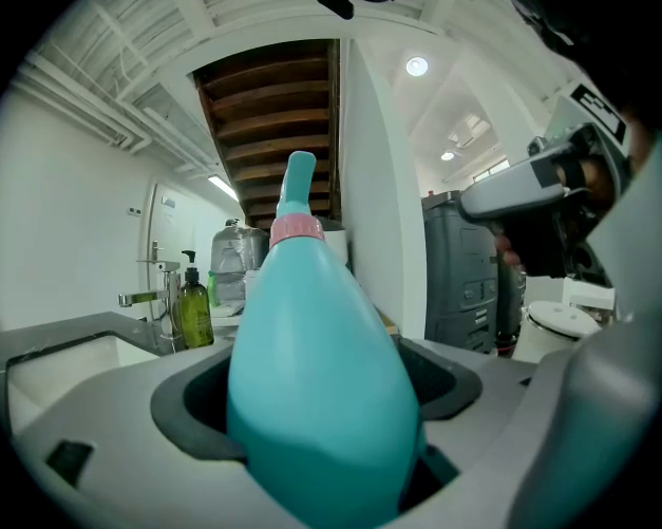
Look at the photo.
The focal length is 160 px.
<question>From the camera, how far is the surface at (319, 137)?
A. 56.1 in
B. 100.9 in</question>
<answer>A</answer>
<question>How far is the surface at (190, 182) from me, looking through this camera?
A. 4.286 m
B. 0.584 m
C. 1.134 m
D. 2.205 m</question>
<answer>D</answer>
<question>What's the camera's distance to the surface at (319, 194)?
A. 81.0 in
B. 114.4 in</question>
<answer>A</answer>
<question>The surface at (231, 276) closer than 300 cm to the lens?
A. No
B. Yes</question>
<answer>B</answer>
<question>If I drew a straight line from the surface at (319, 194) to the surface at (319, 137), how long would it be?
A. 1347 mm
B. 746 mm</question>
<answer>B</answer>
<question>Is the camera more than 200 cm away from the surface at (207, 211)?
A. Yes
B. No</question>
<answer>A</answer>
